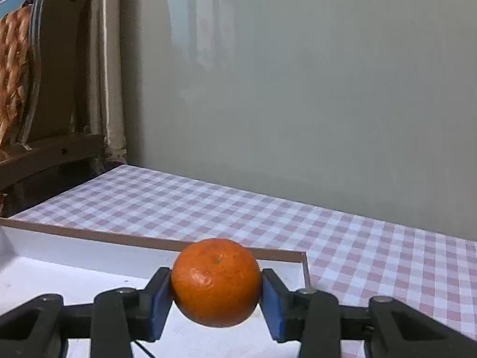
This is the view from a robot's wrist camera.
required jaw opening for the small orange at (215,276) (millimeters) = 33
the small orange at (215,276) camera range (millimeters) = 121
